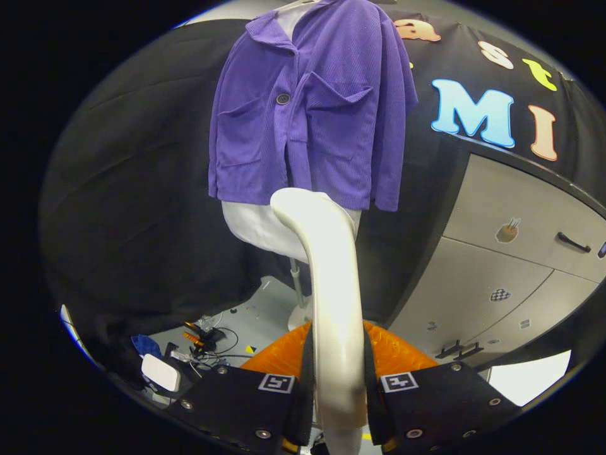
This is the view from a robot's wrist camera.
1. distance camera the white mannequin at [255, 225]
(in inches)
17.0 inches
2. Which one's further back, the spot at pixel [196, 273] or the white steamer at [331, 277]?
The spot at pixel [196, 273]
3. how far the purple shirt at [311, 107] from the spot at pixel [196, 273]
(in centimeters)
109.3 centimeters
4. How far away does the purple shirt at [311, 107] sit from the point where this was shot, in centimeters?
25.5 centimeters
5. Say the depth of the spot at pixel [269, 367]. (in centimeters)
7.9 centimeters
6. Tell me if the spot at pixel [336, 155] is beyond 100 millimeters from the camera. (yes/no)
Yes
